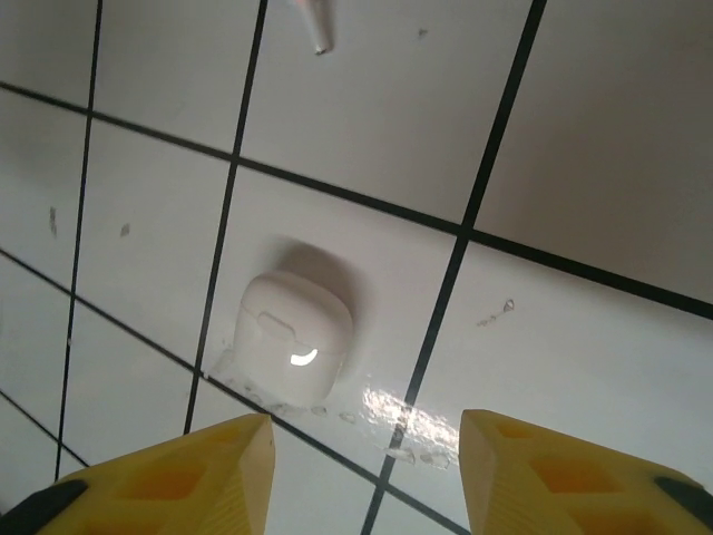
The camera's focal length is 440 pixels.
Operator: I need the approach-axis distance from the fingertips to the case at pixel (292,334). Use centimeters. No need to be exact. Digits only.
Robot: 6
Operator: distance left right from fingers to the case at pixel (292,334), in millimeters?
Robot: left by 24
